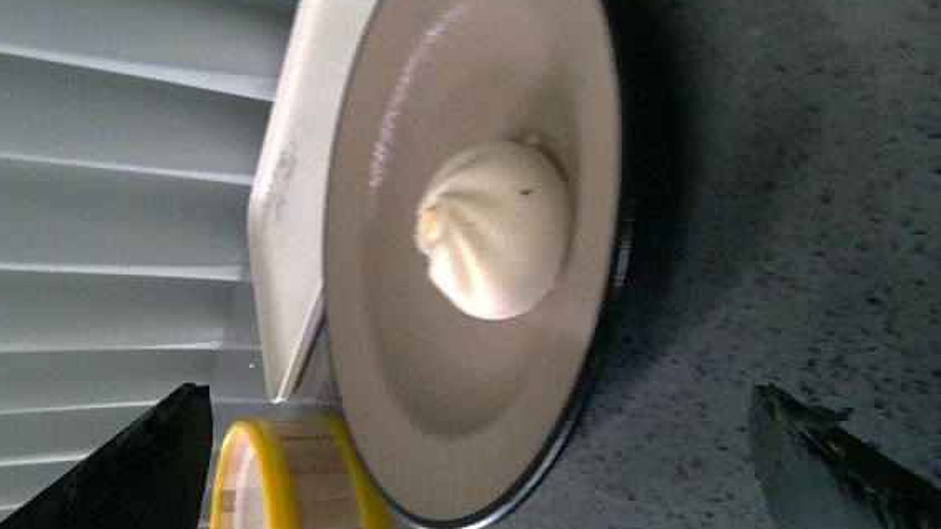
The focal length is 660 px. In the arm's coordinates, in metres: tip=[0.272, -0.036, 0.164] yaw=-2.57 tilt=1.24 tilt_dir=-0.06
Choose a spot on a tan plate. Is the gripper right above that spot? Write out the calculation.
Tan plate: at (487, 44)
Spot straight below the gripper: (875, 382)
Gap right in the image ≈ -0.121 m
Gap up in the image ≈ 0.113 m
Image right, in the arm's axes = (cos(yaw), sin(yaw)) = (cos(-2.57), sin(-2.57)) = (-0.841, -0.541)
Image up, in the arm's axes = (-sin(yaw), cos(yaw)) = (0.541, -0.841)
Move = gap right · image right + gap up · image up = -0.121 · (-0.841, -0.541) + 0.113 · (0.541, -0.841) = (0.163, -0.030) m
Goal = tip + move = (0.272, -0.036) + (0.163, -0.030) = (0.435, -0.066) m
Length of the move = √(0.163² + (-0.030)²) = 0.166 m
Lined up (within 0.02 m)? 0.166 ≥ 0.02, so no
